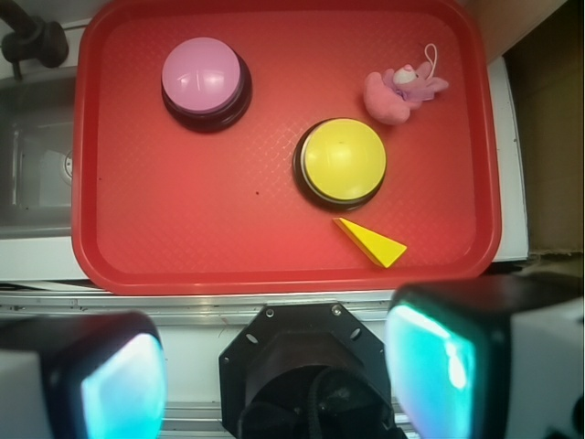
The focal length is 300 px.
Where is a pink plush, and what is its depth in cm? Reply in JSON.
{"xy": [391, 96], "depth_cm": 27.0}
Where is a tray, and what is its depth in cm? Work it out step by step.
Pixel: (274, 256)
Edge pixels: (74, 147), (495, 147)
Span in the image = 495 - 74 = 421 px
Real span: about 40.6 cm
Depth = focal length * real span / span in the image = 300 * 40.6 / 421 = 28.9 cm
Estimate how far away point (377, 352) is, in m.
0.264
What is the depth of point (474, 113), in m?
0.294
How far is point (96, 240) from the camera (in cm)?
28.2
